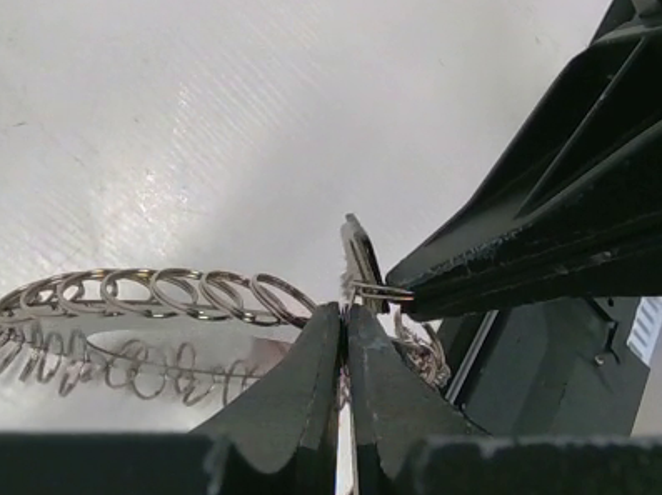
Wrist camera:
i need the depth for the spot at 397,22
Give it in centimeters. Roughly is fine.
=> 40 cm
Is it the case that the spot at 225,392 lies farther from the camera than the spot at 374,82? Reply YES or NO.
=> NO
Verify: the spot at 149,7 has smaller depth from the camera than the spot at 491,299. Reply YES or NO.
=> NO
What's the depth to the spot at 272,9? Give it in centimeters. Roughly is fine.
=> 35 cm
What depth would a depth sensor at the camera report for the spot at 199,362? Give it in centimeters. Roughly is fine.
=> 29 cm
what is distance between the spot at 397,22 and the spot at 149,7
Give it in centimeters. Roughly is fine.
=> 15 cm
